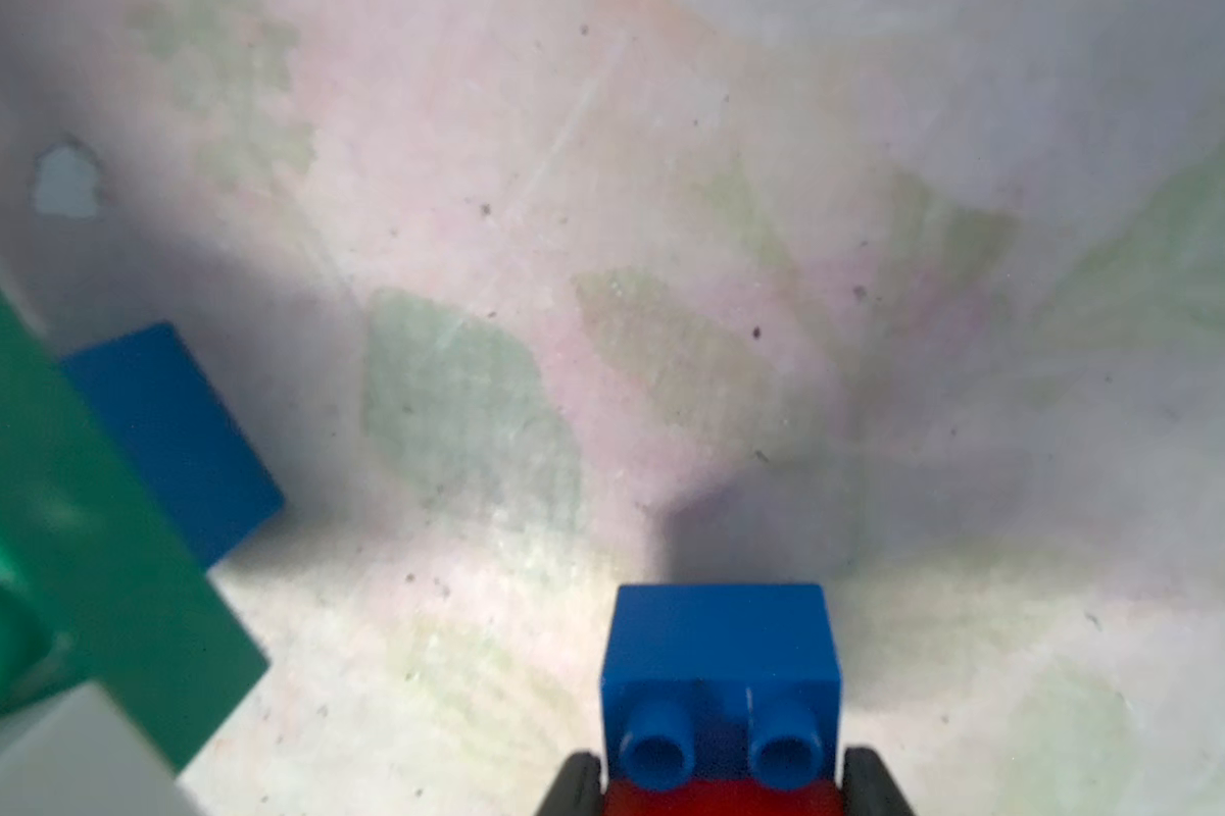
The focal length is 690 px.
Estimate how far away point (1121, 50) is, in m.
0.093
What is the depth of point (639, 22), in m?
0.093
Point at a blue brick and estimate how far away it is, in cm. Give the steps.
Position in the image: (720, 671)
Edge pixels: (601, 687), (840, 687)
Apparent size = 840 - 601 = 239 px
Physical size ≈ 3.1 cm
Depth = focal length · physical size / apparent size = 690 · 3.1 / 239 = 8.9 cm
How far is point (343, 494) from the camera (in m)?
0.115
